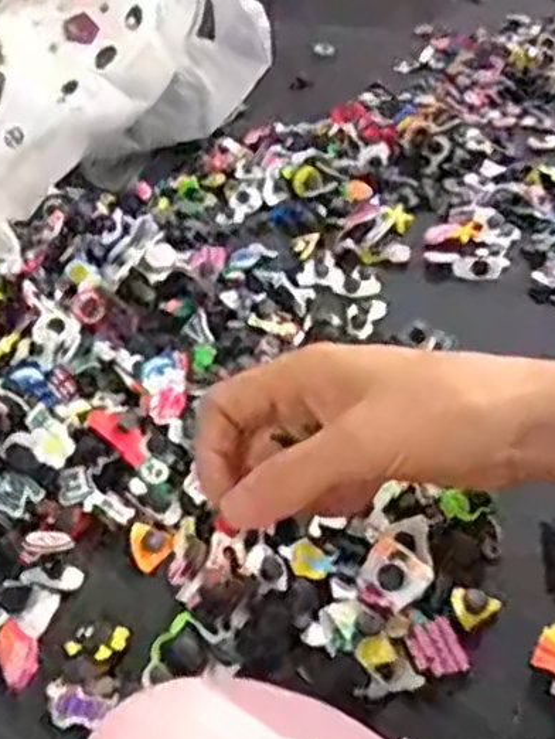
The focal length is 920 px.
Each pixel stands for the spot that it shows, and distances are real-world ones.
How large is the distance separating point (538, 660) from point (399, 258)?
33.3 cm

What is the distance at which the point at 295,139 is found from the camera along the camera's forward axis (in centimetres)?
79.9

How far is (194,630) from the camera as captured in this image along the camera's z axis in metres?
0.407

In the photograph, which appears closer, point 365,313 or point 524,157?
point 365,313

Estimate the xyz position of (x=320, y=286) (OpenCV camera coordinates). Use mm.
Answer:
(30, -58, 641)

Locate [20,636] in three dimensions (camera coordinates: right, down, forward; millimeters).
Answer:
(-113, 118, 408)

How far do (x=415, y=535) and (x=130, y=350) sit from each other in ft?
0.790

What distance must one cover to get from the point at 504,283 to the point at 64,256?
1.004 feet

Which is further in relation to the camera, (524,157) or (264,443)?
(524,157)

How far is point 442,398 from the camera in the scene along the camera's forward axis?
1.043 feet

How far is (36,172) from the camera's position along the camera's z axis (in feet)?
2.189

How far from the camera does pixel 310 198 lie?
729 millimetres

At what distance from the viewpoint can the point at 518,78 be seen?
3.019 ft

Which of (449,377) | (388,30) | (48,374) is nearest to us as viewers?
(449,377)

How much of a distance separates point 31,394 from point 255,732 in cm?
30.1

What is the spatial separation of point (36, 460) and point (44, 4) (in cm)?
38.1

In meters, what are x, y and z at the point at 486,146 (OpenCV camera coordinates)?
(0.178, -0.191, 0.793)

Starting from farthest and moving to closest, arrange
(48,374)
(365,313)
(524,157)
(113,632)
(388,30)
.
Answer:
1. (388,30)
2. (524,157)
3. (365,313)
4. (48,374)
5. (113,632)

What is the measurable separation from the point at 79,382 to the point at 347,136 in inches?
15.00

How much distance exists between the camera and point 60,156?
0.677 metres

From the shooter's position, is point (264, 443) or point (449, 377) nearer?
point (449, 377)

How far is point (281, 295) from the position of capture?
619mm

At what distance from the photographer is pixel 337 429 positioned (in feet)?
1.068
